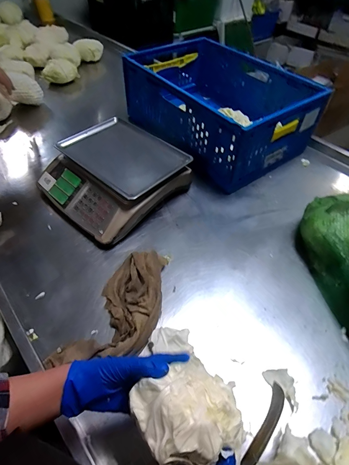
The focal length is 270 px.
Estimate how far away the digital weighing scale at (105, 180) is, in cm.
79.6
